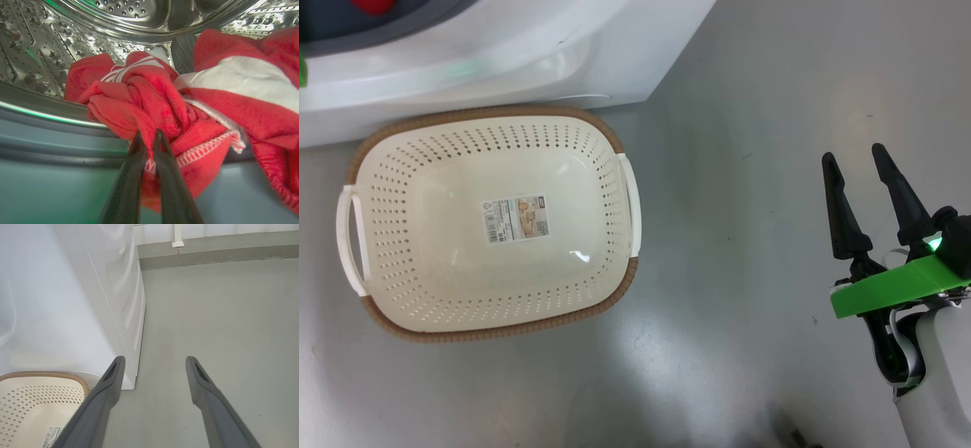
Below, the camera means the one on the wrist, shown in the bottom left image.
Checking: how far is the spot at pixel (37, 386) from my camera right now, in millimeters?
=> 383 millimeters
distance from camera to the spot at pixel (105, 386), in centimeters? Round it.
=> 8 centimeters
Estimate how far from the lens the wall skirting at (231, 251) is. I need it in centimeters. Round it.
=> 88 centimeters
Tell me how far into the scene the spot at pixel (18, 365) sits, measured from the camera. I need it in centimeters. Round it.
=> 34 centimeters
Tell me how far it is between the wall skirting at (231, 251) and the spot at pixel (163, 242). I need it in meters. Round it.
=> 0.45 meters
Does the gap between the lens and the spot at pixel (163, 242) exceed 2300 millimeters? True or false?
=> false
